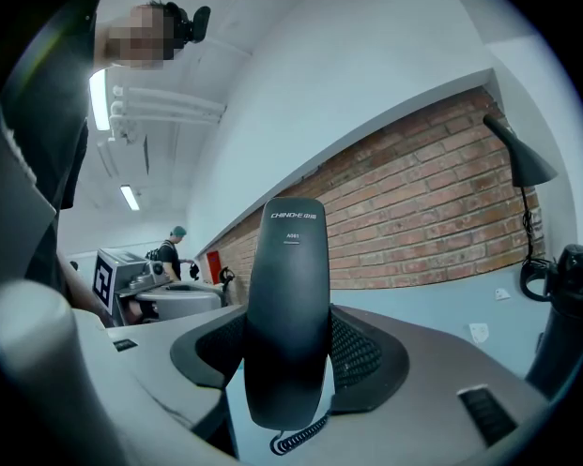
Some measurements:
depth of the black telephone handset at (287, 303)
Answer in m.
=> Close to 0.092 meters.
Let me know the depth of the spot at (308, 119). Answer in m.
=> 0.589 meters.
Check whether the distance from the camera to the spot at (281, 255) is below 0.2 meters.
=> Yes
Which is nearest the camera out of the spot at (299, 214) and the spot at (207, 207)?
=> The spot at (299, 214), by the look of it.
Tell me if the spot at (337, 324) is nearer to the camera than 0.2 meters.
=> Yes
